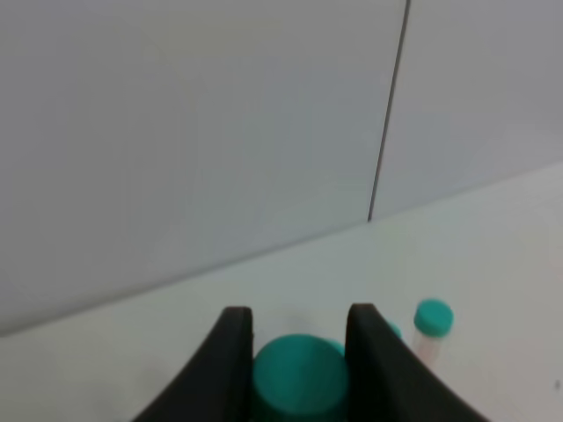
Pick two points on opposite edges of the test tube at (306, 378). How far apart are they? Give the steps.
Actual span ~ 1.9 cm
Edge pixels: (252, 378), (348, 378)
Span in pixels = 348 - 252 = 96 px
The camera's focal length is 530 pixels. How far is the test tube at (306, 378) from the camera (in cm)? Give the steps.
Distance from the camera = focal length * actual span / span in pixels = 530 * 1.9 / 96 = 10.5 cm
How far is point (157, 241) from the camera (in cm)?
43.6
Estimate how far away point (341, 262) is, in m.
0.502
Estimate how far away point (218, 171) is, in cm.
42.4
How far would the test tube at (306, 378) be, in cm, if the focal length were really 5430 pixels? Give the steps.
Distance from the camera = focal length * actual span / span in pixels = 5430 * 1.9 / 96 = 107.5 cm
